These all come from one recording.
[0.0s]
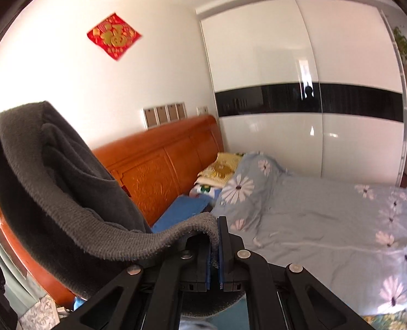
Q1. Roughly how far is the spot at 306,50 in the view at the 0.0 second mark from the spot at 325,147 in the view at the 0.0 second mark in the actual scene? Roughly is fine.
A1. Approx. 34 inches.

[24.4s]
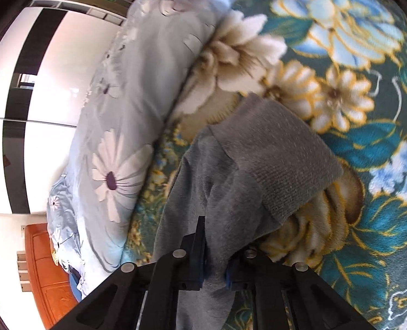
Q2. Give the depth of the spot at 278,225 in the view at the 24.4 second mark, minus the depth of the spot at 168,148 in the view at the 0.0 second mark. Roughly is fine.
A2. -37 inches.

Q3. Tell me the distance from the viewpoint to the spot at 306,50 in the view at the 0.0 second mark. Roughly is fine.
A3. Approx. 37 inches.

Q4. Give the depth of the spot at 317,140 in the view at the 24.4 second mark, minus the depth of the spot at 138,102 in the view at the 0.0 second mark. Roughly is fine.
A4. -35 inches.

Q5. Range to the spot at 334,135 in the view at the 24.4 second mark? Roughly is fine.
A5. Approx. 4 inches.

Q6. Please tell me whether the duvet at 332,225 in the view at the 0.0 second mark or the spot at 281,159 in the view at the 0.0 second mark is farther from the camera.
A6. The spot at 281,159 in the view at the 0.0 second mark.

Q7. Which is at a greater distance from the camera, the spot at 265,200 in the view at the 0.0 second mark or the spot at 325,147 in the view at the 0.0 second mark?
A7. The spot at 325,147 in the view at the 0.0 second mark.

